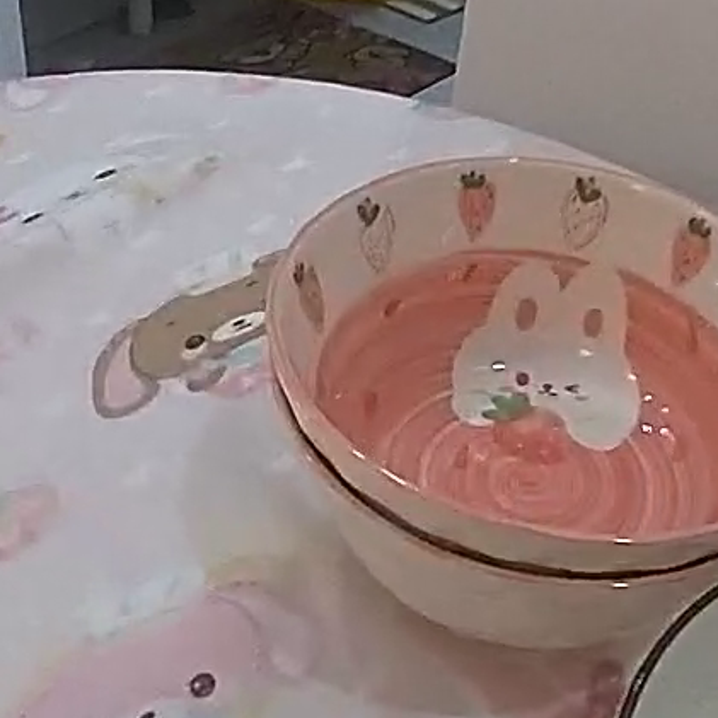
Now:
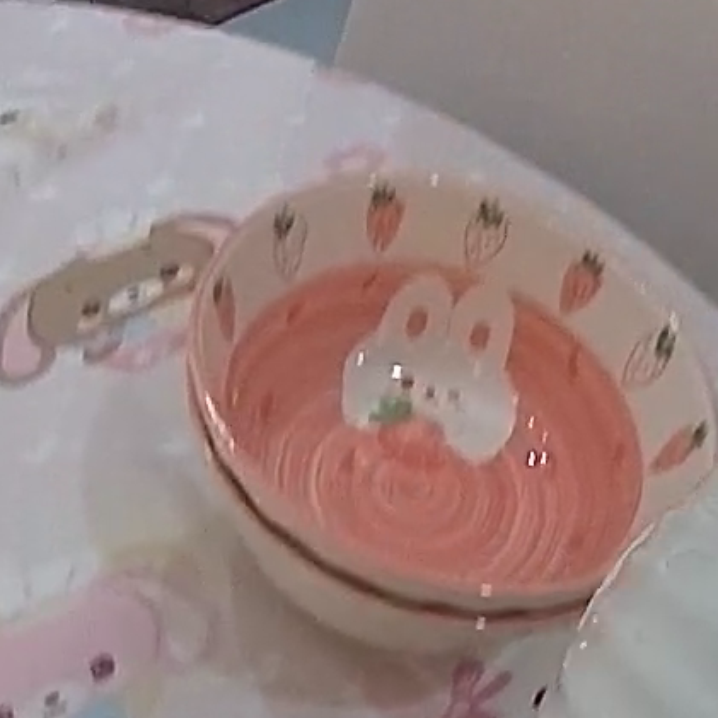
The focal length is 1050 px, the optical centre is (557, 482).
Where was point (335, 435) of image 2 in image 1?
[446, 433]
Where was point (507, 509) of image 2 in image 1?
[637, 494]
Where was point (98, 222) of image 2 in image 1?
[200, 263]
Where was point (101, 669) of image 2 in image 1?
[201, 686]
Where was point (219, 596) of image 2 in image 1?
[328, 605]
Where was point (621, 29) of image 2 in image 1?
out of view
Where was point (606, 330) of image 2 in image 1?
out of view
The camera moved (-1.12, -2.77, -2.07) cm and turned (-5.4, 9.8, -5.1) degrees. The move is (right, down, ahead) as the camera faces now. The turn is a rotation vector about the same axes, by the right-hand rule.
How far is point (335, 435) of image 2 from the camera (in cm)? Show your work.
Match in image 1: (446, 433)
Lens distortion: small
Corrected for the turn = (446, 433) rotated by (5.4, -9.8, 5.1) degrees = (267, 311)
Parallax in y = 311 - 435 = -124 px
Pixels from centre = 311 - 482 = -171 px
Depth = (focal length * move down - pixels from centre * move ahead) / parallax = (1050 * (-2.77) - (-171) * (-2.07)) / (-124) = (-2908.5 - 353.97) / (-124) = -3262.47 / (-124) = 26.3 cm
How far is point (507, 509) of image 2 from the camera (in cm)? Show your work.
Match in image 1: (637, 494)
Lens distortion: small
Corrected for the turn = (637, 494) rotated by (5.4, -9.8, 5.1) degrees = (460, 394)
Parallax in y = 394 - 509 = -115 px
Pixels from centre = 394 - 482 = -88 px
Depth = (focal length * move down - pixels from centre * move ahead) / parallax = (1050 * (-2.77) - (-88) * (-2.07)) / (-115) = (-2908.5 - 182.16) / (-115) = -3090.66 / (-115) = 26.9 cm
